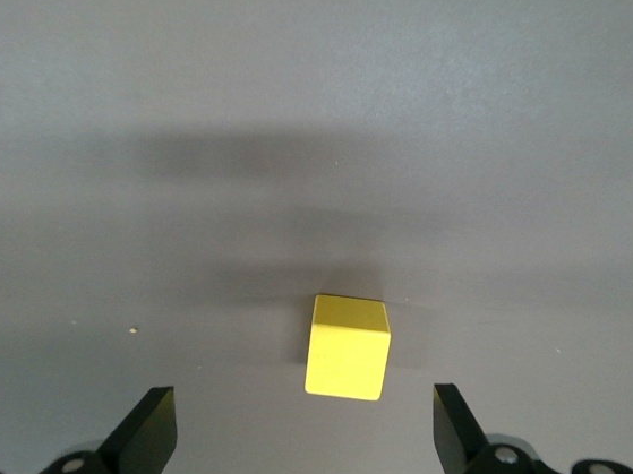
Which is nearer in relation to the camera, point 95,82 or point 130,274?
point 95,82

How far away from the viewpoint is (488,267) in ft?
0.98

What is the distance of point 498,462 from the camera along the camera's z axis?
10.0 centimetres

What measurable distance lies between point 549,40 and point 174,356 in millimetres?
337

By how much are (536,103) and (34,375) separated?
0.42 meters

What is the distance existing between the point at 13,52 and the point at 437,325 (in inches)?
13.27

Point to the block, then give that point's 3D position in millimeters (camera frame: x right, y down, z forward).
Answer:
(349, 347), at (20, 69, 271)

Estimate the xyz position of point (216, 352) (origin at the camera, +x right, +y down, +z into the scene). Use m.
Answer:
(-0.075, 0.088, 0.336)

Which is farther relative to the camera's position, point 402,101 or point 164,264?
point 164,264

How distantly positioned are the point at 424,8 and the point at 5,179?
301 mm

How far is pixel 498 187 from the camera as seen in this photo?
0.28m

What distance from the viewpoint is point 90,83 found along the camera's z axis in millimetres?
286

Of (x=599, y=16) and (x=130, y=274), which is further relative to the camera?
(x=130, y=274)

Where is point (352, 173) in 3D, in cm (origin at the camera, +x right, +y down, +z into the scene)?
(2.4, -4.2, 28.9)

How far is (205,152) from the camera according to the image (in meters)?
0.29

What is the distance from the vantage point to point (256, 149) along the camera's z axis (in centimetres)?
29.0

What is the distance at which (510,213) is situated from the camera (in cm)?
28.8

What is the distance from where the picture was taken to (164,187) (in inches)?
11.89
